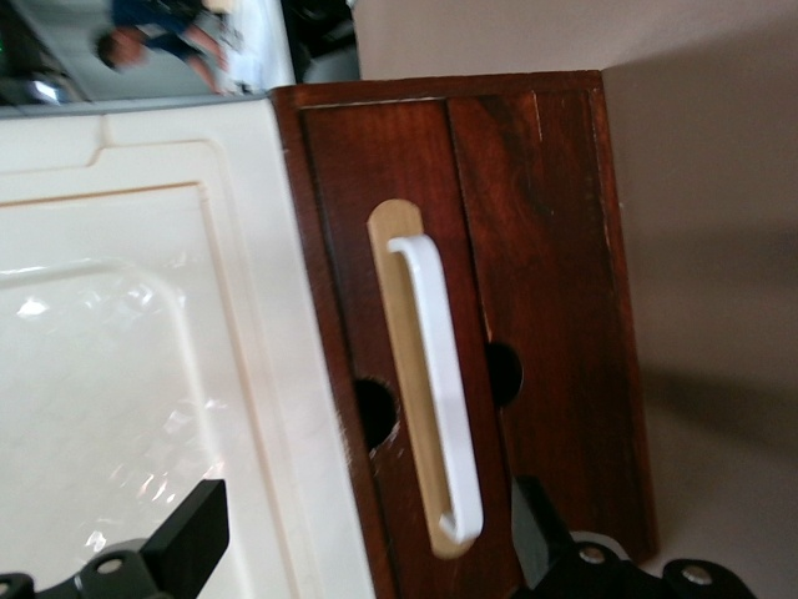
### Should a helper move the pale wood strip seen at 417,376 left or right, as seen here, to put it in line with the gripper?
left

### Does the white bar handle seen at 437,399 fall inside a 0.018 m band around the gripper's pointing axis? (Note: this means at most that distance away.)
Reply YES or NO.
NO

